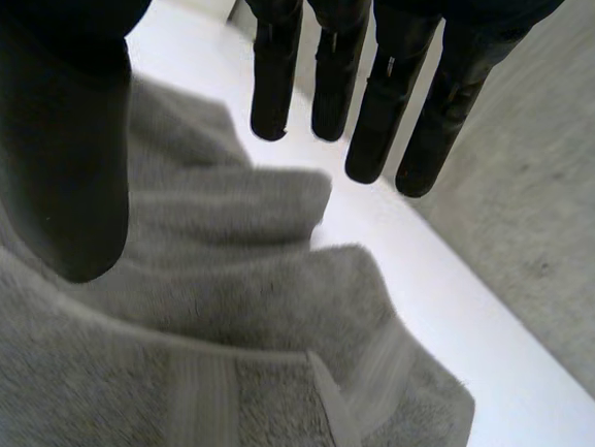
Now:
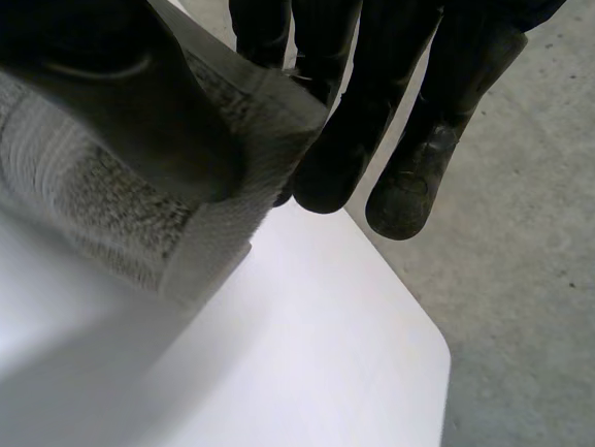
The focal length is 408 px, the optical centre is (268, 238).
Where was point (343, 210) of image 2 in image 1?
[577, 383]
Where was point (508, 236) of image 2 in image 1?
out of view
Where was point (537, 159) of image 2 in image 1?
out of view
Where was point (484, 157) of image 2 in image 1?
out of view
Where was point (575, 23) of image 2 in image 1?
out of view
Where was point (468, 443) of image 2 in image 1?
out of view
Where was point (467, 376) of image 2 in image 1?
out of view
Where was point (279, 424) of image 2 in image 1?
out of view
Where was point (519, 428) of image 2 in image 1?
out of view
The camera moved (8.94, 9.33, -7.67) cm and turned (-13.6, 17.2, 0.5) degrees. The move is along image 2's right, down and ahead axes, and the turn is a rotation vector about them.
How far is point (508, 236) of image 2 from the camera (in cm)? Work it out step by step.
Same point in image 1: out of view, so can't triangulate
Depth ≈ 62.7 cm
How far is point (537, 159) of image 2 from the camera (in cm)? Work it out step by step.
Same point in image 1: out of view, so can't triangulate
Depth ≈ 58.0 cm
